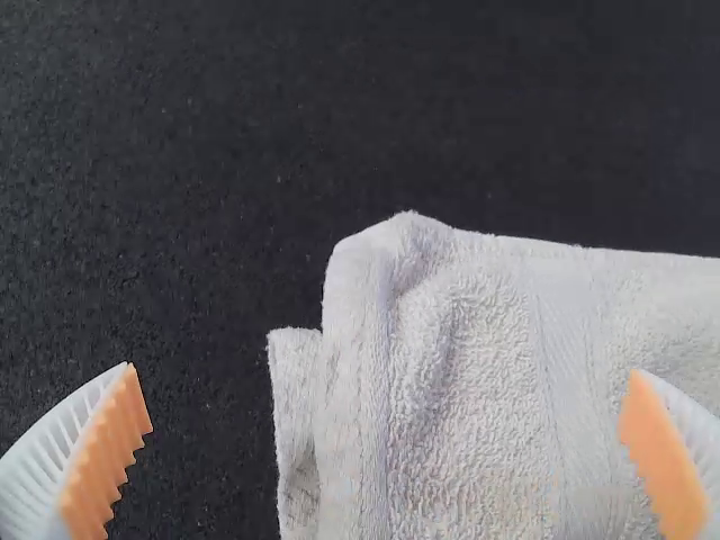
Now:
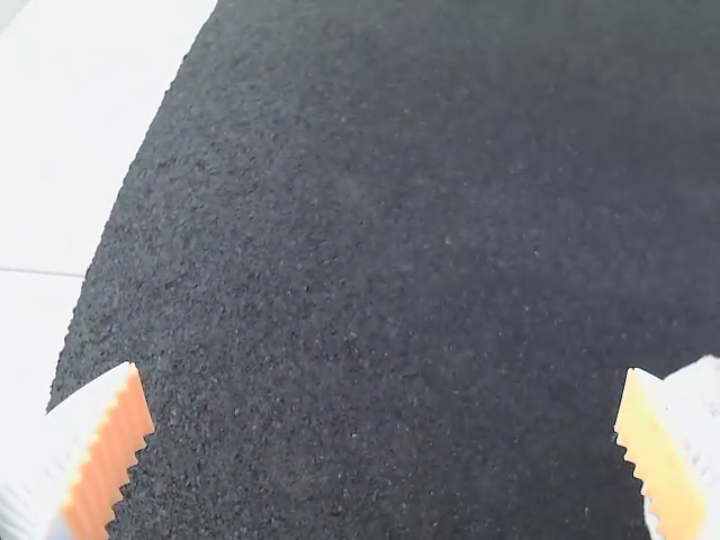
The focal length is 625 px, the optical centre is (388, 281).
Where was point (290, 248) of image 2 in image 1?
[23, 135]
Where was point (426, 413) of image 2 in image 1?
[148, 323]
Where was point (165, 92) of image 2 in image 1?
out of view
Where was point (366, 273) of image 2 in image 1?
[93, 153]
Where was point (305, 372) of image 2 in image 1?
[24, 282]
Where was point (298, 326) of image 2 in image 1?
[21, 226]
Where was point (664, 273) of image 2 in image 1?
[479, 128]
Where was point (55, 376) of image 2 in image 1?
out of view
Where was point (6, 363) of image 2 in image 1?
out of view
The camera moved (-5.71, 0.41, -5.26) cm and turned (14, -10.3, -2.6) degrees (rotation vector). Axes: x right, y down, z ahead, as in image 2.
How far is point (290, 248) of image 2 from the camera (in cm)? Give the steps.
Match in image 1: (23, 135)
Lens distortion: too large to triangulate
Depth ≈ 27.3 cm
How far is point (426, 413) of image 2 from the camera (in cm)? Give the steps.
Match in image 1: (148, 323)
Lens distortion: too large to triangulate
Depth ≈ 23.1 cm
